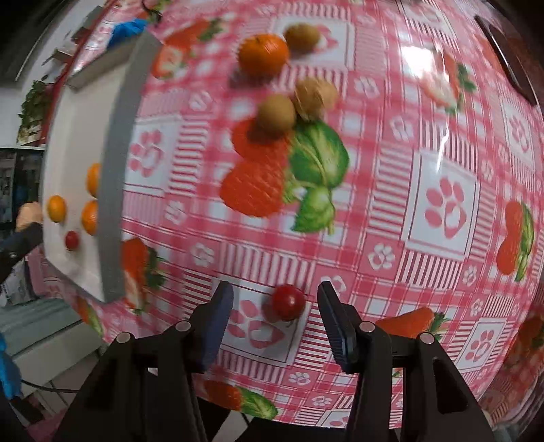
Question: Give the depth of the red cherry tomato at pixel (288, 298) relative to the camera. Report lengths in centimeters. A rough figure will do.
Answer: 14 cm.

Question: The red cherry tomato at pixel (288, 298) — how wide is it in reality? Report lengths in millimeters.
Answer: 23 mm.

